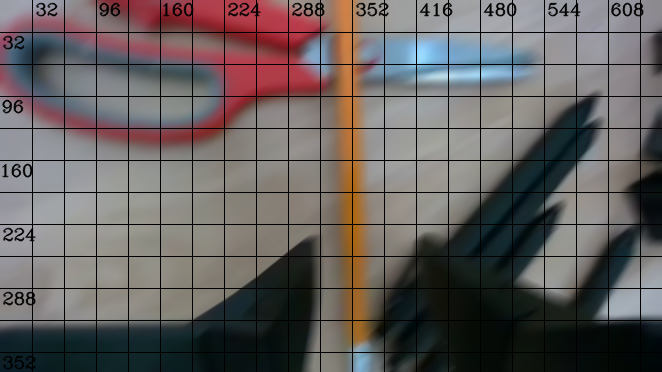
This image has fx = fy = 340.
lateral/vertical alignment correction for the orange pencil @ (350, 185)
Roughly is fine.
4 mm to the left; 13 mm up
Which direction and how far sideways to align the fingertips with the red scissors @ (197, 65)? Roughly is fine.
57 mm to the left
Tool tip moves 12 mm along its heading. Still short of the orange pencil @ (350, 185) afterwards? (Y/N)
Y
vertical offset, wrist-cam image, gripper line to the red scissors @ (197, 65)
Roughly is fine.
56 mm up
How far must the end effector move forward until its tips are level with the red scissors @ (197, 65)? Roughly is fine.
26 mm
